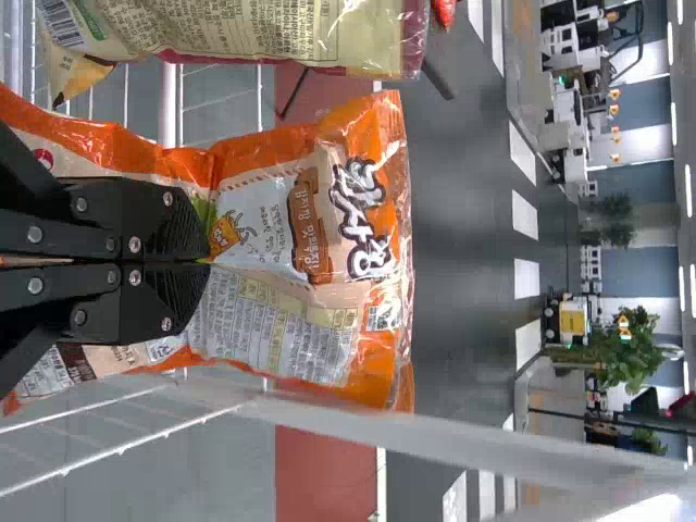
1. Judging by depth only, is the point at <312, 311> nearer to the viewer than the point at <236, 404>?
yes
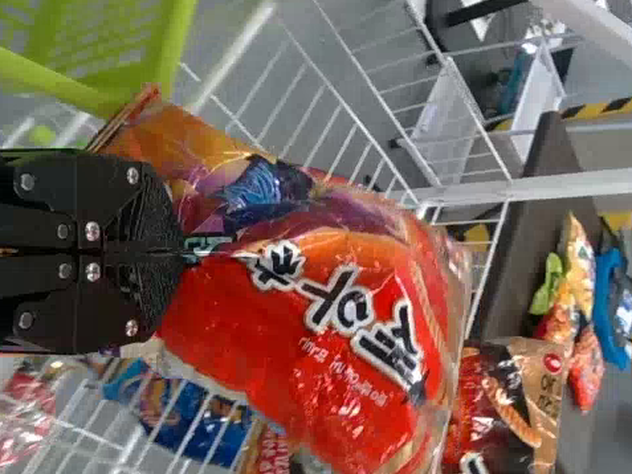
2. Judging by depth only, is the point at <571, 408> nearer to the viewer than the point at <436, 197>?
no
